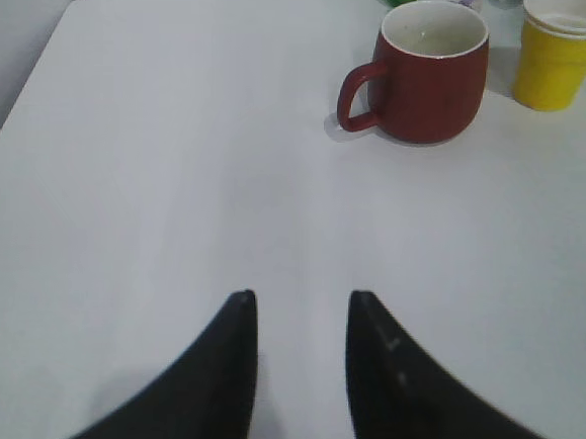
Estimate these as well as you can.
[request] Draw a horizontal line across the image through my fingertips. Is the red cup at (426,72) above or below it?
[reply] above
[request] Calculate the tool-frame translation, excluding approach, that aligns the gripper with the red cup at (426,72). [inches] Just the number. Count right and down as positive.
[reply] (3.6, -1.1)
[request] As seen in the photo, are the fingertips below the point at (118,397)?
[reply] no
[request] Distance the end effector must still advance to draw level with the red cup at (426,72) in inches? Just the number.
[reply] 10.1
